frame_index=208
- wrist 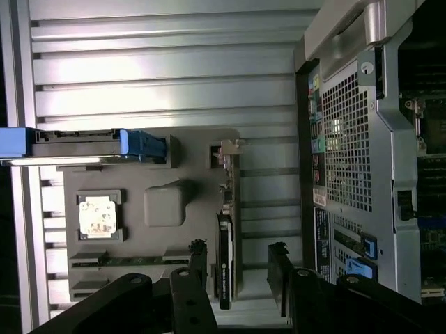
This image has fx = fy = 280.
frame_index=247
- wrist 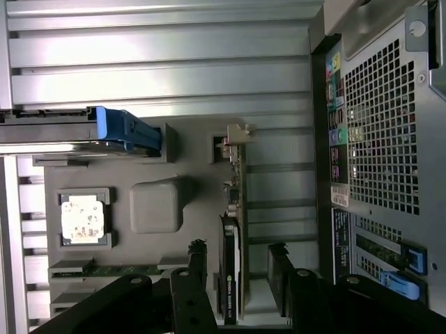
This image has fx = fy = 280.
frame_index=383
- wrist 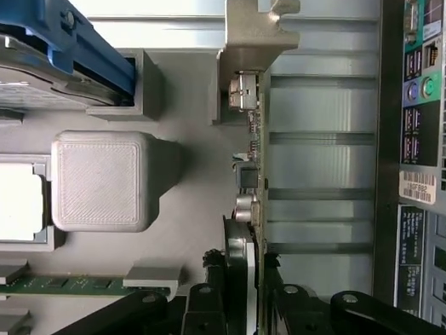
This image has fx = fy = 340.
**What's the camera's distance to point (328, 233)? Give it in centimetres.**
24.0 centimetres.

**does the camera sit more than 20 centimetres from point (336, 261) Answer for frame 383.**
Yes.

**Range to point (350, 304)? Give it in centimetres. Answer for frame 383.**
9.8 centimetres.

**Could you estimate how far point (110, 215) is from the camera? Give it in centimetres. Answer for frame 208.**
32.5 centimetres.

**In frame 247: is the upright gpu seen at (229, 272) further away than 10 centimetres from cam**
Yes.

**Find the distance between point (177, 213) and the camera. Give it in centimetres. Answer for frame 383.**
23.6 centimetres.

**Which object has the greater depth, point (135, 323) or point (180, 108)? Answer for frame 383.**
Point (180, 108).

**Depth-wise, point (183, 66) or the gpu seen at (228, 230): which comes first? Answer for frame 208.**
The gpu seen at (228, 230).

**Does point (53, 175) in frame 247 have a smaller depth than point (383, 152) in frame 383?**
No.

